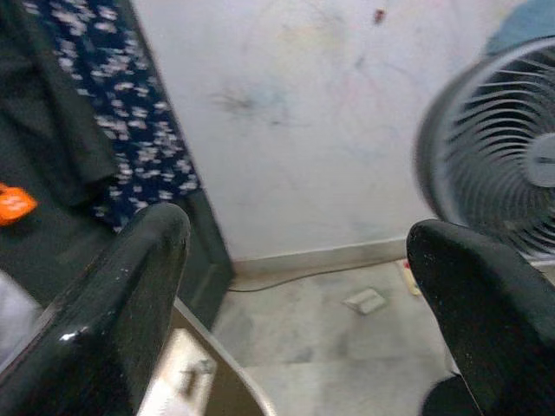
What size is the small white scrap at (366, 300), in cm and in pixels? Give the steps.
Real size ≈ 10.7 cm
Edges: (352, 309), (379, 294)
Size in the image = √((379 − 352)² + (309 − 294)²) = 31 px
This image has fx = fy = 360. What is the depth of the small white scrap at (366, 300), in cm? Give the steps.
Distance from the camera = focal length × real size / size in the image = 360 × 10.7 / 31 = 124.3 cm
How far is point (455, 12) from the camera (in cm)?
101.1
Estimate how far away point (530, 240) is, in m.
0.434
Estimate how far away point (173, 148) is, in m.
1.048
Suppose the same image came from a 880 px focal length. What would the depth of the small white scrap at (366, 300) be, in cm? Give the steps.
Distance from the camera = focal length × real size / size in the image = 880 × 10.7 / 31 = 303.7 cm
